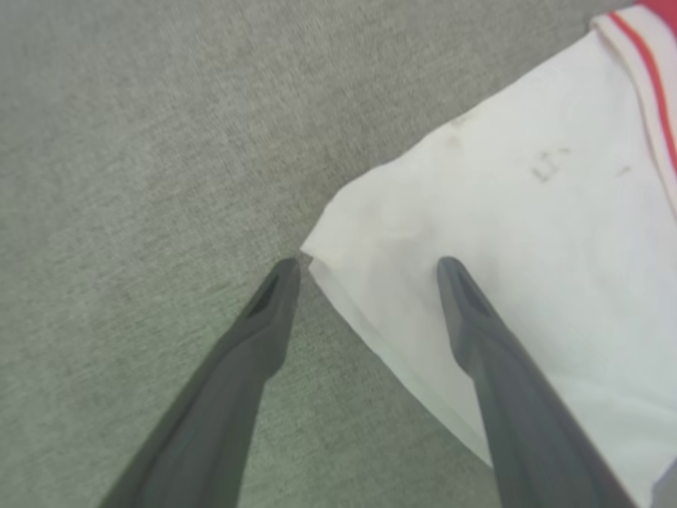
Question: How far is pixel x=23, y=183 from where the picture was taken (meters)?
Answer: about 0.124 m

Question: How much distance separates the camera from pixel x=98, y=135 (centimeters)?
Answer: about 12.3 cm

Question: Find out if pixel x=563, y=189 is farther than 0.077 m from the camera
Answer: yes

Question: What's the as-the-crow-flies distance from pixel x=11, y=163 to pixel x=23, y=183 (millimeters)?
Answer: about 9 mm

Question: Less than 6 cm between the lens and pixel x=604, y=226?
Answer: no

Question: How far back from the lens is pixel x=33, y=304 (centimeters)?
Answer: about 12.0 cm

